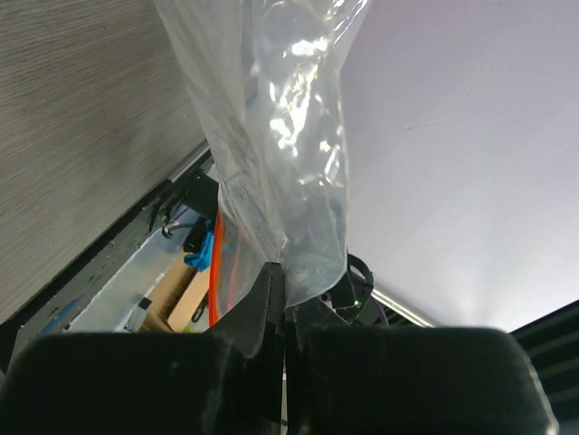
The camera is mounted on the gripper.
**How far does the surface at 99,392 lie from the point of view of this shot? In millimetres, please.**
30 mm

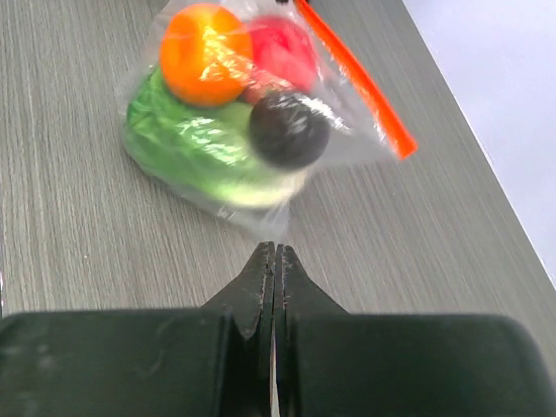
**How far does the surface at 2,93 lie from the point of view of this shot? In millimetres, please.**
349 mm

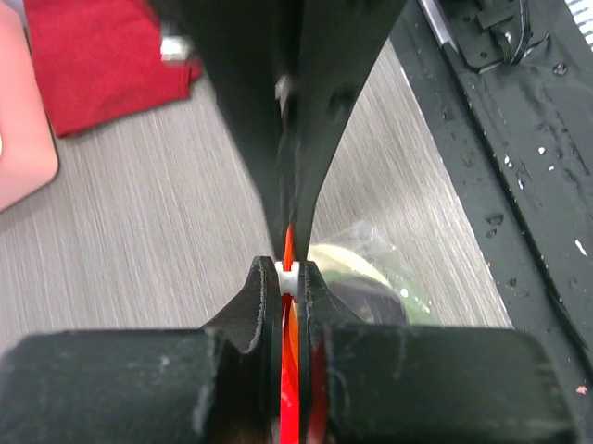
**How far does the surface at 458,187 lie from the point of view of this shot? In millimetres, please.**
342 mm

